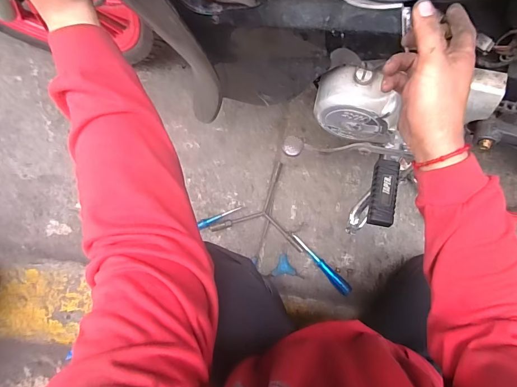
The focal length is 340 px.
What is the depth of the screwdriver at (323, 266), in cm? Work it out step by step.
Edge pixels: (291, 235), (349, 293)
True size parallel to the image plane ≈ 19.8 cm
Size in pixels = √((349 − 291)² + (293 − 235)²) = 82 px
Distance from the camera = focal length × true size / size in pixels = 340 × 19.8 / 82 = 82.1 cm
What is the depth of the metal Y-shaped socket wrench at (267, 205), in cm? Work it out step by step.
Edge pixels: (210, 230), (282, 163)
True size parallel to the image plane ≈ 23.8 cm
Size in pixels = √((282 − 210)² + (230 − 163)²) = 98 px
Distance from the camera = focal length × true size / size in pixels = 340 × 23.8 / 98 = 82.6 cm
